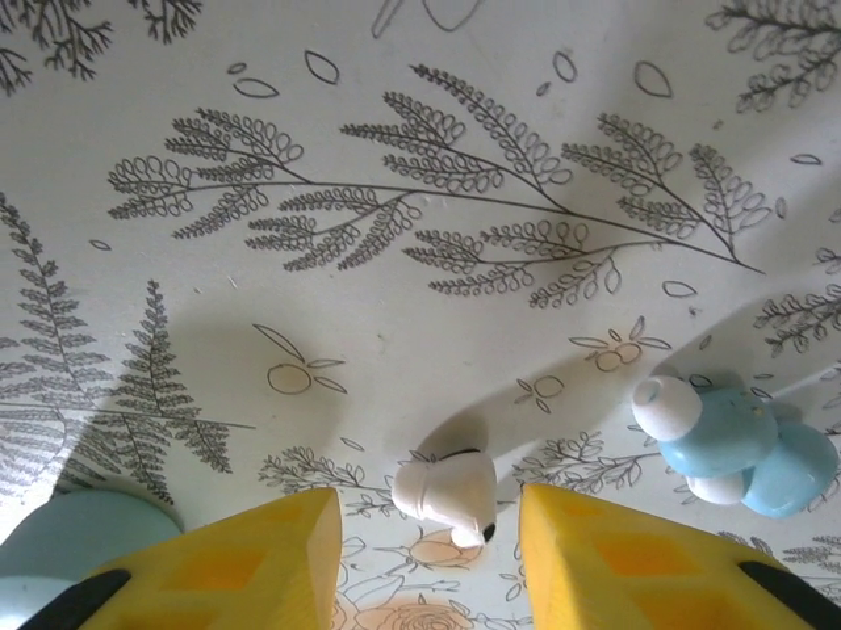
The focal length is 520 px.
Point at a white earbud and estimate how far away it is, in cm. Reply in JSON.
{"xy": [451, 491], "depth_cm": 10.6}
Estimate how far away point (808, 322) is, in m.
0.10
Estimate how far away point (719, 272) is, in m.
0.09
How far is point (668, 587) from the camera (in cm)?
5.8
